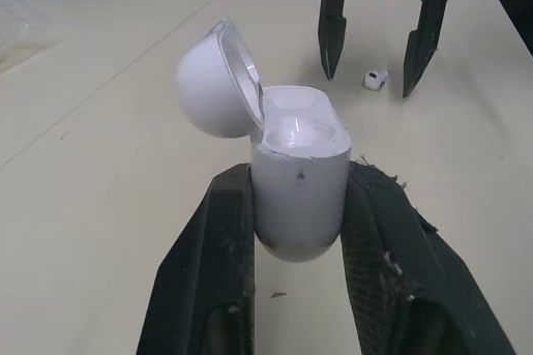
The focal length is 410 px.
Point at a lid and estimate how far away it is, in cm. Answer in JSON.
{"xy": [218, 87], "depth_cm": 7.7}
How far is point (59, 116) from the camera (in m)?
0.354
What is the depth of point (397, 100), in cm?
31.3
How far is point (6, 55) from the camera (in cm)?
49.2
